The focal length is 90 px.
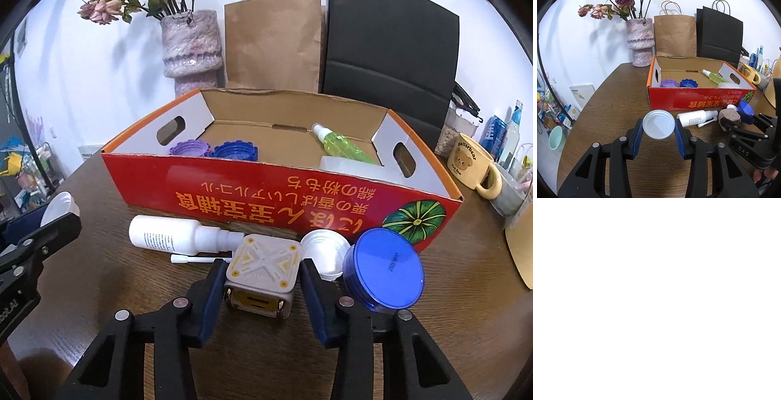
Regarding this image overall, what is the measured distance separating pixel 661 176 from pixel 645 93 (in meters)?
0.22

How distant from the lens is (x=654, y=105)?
204 millimetres

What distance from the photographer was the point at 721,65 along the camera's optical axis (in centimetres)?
35.0

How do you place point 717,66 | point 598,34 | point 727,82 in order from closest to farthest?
point 727,82 → point 717,66 → point 598,34

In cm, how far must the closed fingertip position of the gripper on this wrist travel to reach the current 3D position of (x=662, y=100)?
6.7

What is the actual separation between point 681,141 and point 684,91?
116mm

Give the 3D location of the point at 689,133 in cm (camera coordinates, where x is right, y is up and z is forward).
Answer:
(3.0, -3.6, 8.4)

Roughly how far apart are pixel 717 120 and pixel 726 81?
16.9 centimetres

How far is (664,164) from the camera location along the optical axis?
0.413ft

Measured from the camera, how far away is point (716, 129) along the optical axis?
6.65 inches

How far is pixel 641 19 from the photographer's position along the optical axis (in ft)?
0.91

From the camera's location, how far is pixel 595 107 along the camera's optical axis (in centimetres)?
23.5

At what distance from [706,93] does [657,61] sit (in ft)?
0.81

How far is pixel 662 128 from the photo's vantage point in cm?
10.8

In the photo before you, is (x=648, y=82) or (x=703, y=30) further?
(x=703, y=30)

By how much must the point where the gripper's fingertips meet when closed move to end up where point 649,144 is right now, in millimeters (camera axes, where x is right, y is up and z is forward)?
(-15, -54, 26)

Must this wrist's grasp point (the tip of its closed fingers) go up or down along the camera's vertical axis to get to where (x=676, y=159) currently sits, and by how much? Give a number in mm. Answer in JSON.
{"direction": "down", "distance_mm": 73}

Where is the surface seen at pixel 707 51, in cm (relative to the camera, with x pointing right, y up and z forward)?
(22.8, 20.8, 35.9)

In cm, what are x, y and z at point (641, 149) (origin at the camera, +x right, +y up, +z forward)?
(-3.1, -9.7, 14.9)

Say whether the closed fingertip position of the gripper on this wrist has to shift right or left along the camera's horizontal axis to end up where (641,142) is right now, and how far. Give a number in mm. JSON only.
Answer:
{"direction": "left", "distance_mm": 32}

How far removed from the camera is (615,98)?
264mm

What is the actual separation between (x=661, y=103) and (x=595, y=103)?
208mm

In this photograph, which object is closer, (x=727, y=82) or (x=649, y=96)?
(x=649, y=96)

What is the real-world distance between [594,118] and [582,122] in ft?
0.15

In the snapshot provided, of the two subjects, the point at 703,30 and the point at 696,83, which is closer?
the point at 696,83

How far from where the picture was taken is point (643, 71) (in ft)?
1.30

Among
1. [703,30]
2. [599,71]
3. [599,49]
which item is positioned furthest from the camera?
[599,71]
